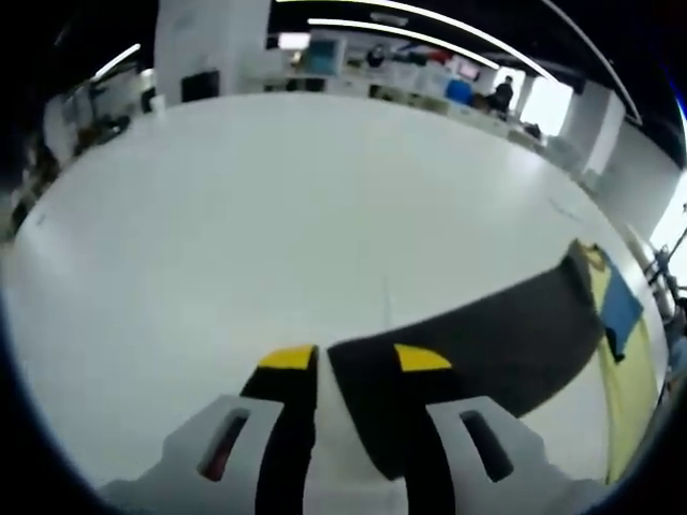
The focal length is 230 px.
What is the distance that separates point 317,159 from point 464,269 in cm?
21.7

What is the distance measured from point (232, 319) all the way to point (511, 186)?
467 mm

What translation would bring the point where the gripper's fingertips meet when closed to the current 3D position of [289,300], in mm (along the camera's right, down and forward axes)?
(-37, -19, 13)

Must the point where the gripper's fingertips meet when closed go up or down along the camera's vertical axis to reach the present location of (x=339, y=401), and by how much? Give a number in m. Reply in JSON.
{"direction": "down", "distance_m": 0.027}

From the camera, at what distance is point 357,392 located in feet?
0.324

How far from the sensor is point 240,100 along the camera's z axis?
569mm

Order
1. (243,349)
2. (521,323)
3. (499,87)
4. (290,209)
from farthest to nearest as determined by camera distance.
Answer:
(499,87)
(290,209)
(521,323)
(243,349)

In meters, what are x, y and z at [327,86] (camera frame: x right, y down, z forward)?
(-0.216, -1.467, 1.637)

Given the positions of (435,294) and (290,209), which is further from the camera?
(290,209)

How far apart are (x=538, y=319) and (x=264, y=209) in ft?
0.873

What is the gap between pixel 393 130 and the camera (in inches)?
16.49

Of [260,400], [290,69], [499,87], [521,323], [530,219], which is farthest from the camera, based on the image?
[499,87]

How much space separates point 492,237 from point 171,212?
339mm

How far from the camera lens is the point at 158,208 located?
177 mm

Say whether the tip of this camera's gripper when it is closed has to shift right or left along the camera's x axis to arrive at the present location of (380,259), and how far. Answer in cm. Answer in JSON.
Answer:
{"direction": "right", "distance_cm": 2.4}

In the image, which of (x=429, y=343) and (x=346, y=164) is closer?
(x=429, y=343)

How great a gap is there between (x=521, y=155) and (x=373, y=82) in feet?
5.277

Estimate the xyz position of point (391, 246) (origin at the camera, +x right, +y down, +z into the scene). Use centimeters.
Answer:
(3.2, -0.4, 18.3)

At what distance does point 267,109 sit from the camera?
0.457 meters

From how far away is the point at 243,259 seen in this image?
0.503 ft

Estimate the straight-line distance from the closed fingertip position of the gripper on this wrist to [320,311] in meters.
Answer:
0.024

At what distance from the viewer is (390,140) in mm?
370

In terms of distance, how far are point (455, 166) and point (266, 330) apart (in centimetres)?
36.2

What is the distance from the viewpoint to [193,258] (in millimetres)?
145

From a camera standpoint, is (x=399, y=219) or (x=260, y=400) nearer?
(x=260, y=400)

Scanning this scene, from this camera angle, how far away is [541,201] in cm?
34.2

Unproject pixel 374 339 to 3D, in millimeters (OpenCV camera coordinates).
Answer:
(13, 51, 126)
